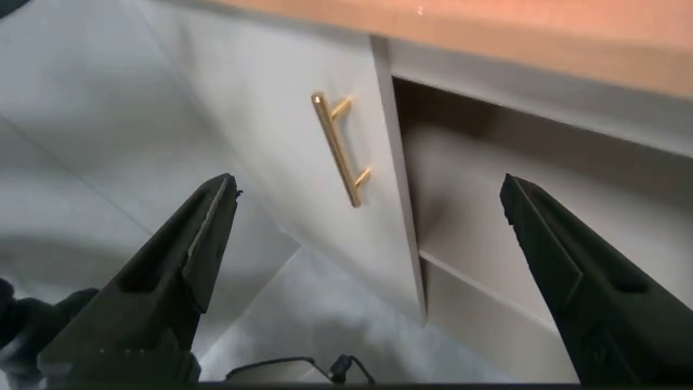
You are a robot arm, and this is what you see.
> What's the as-the-crow-flies distance from the spot at (418, 276) to the brass handle at (341, 152)? I need it in cm.
31.6
> The brass handle at (341, 152) — depth? I need it in cm.
35.2
> Identify the one closer to the camera: the spot at (376, 121) or the spot at (77, 152).
spot at (376, 121)
